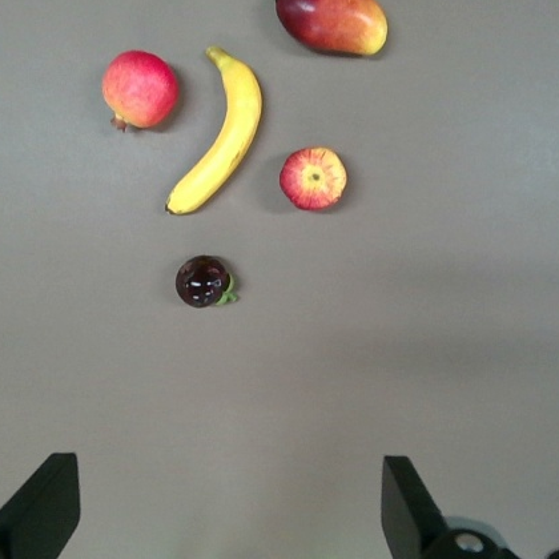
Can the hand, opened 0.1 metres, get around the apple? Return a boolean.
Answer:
True
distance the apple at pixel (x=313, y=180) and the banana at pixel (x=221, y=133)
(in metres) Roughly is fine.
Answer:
0.12
